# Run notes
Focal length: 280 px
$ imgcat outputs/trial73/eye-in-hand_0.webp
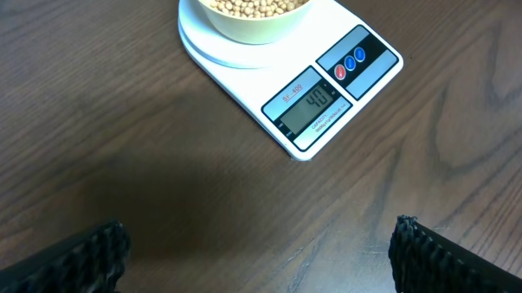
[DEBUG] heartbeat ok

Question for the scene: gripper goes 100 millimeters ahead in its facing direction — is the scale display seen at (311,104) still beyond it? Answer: Yep.
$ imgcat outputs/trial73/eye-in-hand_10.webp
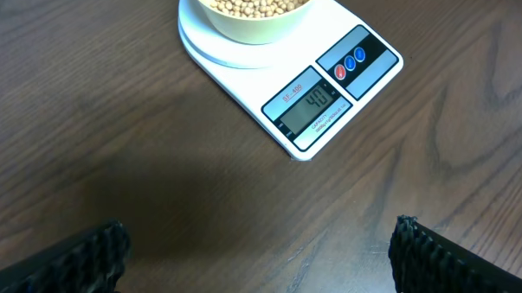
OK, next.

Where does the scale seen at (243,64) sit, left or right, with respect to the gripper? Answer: left
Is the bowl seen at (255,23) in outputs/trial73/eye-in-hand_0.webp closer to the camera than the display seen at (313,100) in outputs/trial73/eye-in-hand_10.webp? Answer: Yep.
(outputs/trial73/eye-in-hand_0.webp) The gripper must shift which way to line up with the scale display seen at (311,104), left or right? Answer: right
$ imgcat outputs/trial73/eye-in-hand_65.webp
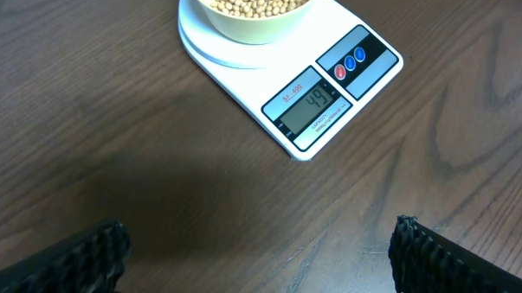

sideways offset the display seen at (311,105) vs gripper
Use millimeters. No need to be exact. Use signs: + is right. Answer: +45
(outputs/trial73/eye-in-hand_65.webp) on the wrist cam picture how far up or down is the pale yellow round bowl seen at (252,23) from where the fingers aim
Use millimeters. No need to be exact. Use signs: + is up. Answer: +57
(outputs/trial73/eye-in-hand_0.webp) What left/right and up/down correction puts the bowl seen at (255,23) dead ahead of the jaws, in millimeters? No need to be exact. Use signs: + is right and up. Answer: [-4, +57]
